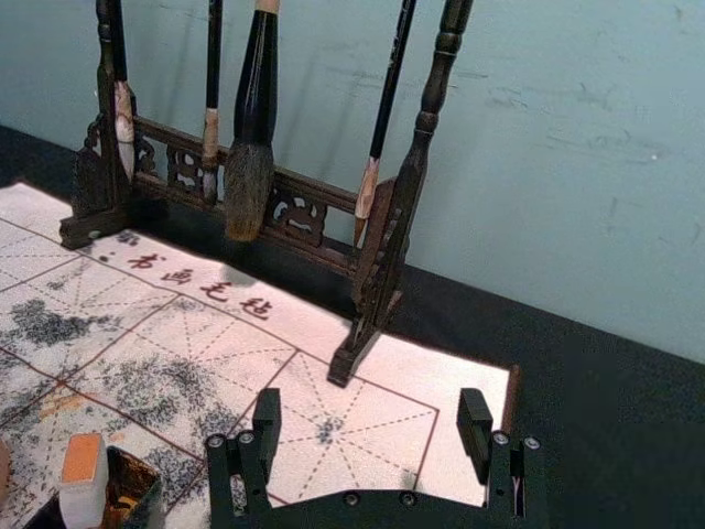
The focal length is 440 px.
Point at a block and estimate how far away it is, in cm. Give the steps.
Location: (83, 485)
Edge pixels: (61, 478), (106, 483)
Size in pixels = √((106 − 61)² + (483 − 478)²) = 45 px
True size ≈ 1.4 cm
Depth = focal length × true size / size in pixels = 440 × 1.4 / 45 = 13.7 cm
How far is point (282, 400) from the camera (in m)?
0.258
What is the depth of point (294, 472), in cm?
22.2
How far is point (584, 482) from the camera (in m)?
0.245
